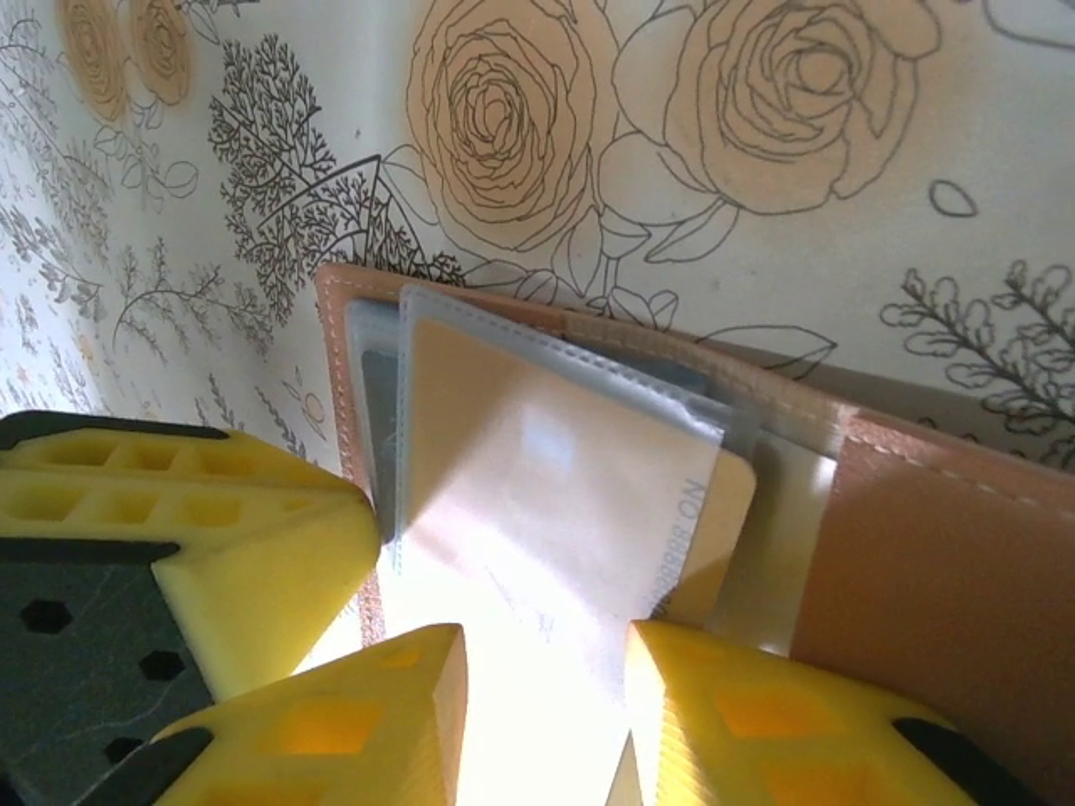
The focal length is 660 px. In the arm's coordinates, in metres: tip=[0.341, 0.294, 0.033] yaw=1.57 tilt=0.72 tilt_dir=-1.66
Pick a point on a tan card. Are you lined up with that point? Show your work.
Tan card: at (555, 506)
Going straight down, the gripper lands at: (583, 624)
Gap right in the image ≈ -0.005 m
Gap up in the image ≈ 0.018 m
Image right, in the arm's axes = (cos(yaw), sin(yaw)) = (cos(1.57), sin(1.57)) = (0.001, 1.000)
Image up, in the arm's axes = (-sin(yaw), cos(yaw)) = (-1.000, 0.001)
Move = gap right × image right + gap up × image up = -0.005 × (0.001, 1.000) + 0.018 × (-1.000, 0.001) = (-0.018, -0.005) m
New position = tip + move = (0.341, 0.294) + (-0.018, -0.005) = (0.323, 0.289) m
Length of the move = √((-0.018)² + (-0.005)²) = 0.019 m
Lined up (within 0.02 m)? 0.019 < 0.02, so yes
